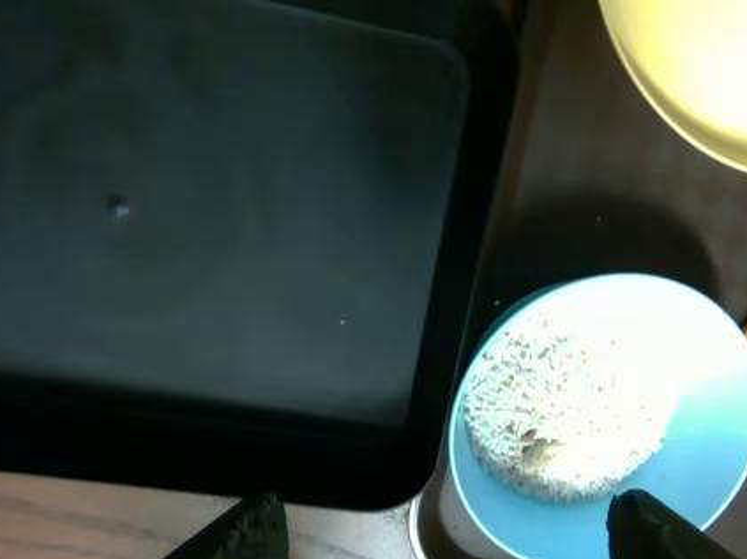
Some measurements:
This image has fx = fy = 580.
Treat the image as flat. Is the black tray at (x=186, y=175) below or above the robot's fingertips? above
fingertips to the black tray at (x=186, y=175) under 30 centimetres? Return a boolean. true
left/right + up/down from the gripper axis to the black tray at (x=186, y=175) left by 9.8 centimetres, up by 2.6 centimetres
